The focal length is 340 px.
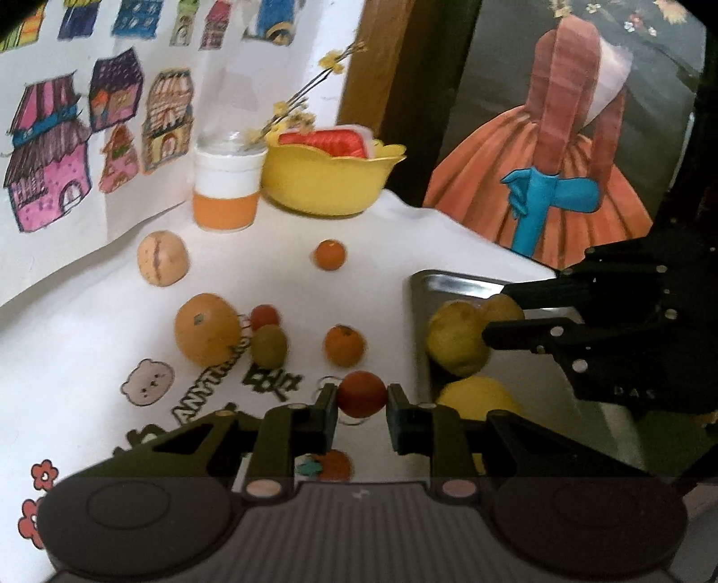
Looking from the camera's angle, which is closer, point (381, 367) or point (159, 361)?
point (159, 361)

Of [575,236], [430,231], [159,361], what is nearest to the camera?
[159,361]

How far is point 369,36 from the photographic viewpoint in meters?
0.40

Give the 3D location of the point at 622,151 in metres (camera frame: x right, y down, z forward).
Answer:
(0.610, -0.373, 0.529)

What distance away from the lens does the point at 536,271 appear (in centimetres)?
46.7

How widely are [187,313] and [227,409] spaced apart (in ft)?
0.21

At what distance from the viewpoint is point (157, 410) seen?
0.17m

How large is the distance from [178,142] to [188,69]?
8.0cm

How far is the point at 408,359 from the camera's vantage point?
25.5 cm

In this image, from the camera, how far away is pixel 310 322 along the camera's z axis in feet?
0.87

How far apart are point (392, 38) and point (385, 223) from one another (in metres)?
0.32

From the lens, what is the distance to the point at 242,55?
29.3 cm

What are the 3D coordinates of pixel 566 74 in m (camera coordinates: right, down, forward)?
(0.450, -0.518, 0.482)

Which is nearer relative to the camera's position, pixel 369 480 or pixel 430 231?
pixel 369 480

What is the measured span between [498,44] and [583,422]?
72.6 cm

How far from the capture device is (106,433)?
14.1 centimetres

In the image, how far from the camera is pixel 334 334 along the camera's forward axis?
0.23 m

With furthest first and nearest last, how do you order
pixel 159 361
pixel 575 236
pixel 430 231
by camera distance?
pixel 575 236
pixel 430 231
pixel 159 361

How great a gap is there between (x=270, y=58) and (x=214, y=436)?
18.48 inches

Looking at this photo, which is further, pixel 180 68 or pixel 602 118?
pixel 602 118

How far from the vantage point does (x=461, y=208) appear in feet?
2.44

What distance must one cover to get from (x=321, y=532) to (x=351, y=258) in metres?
0.33

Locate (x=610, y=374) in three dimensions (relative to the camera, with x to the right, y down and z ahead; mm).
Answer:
(102, 26, 107)
